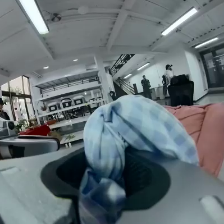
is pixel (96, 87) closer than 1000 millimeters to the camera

No.

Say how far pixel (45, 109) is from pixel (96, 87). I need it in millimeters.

About 1625 millimeters.

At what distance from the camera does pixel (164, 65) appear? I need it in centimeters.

Pixel (164, 65) sits about 378.6 centimeters away.

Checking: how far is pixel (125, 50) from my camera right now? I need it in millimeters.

I'd estimate 2877 millimeters.

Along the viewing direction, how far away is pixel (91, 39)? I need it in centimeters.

Roughly 204.1 centimeters from the viewpoint.

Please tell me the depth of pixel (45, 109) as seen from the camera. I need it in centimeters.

198.9 centimeters, roughly.

